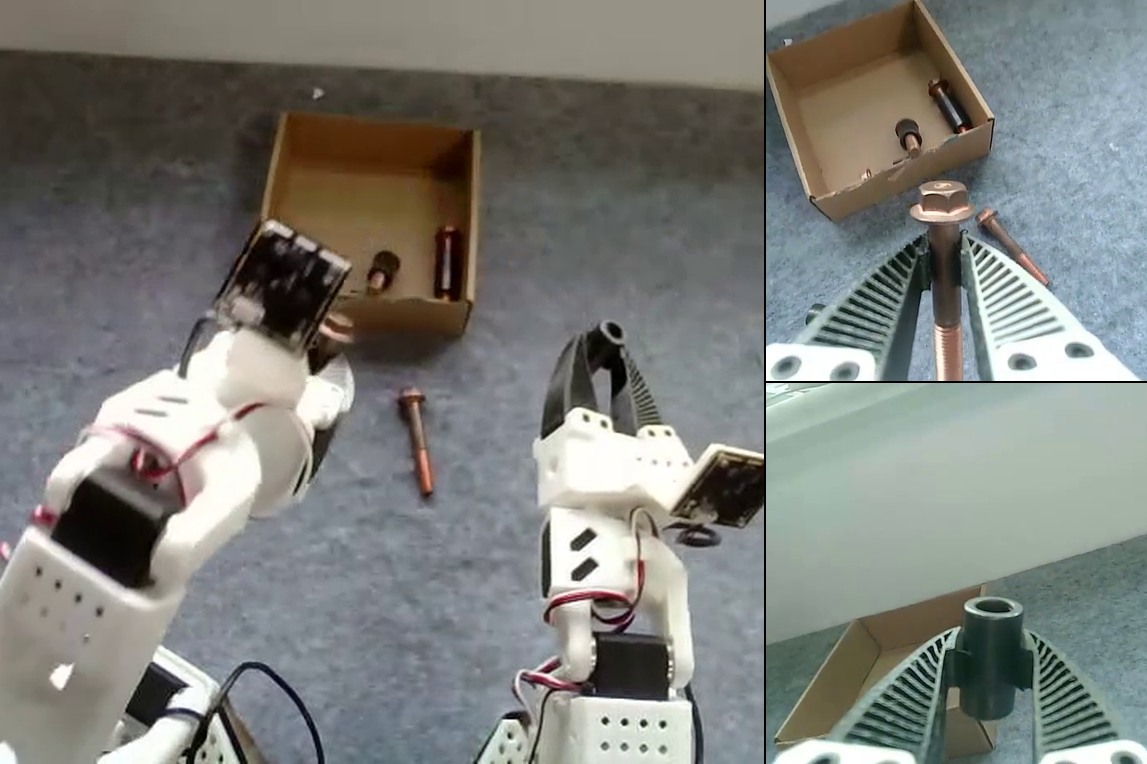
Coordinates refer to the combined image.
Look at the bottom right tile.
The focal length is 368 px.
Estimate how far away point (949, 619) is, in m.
0.389
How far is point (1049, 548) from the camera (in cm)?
46.8
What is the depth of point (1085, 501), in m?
0.439
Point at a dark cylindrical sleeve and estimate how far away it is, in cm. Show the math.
Pixel: (991, 671)
Opposite edges: (987, 718), (993, 597)
Size in pixels = √((993 - 987)² + (718 - 597)²) = 121 px
Actual size ≈ 3.8 cm
Depth = focal length × actual size / size in pixels = 368 × 3.8 / 121 = 11.6 cm
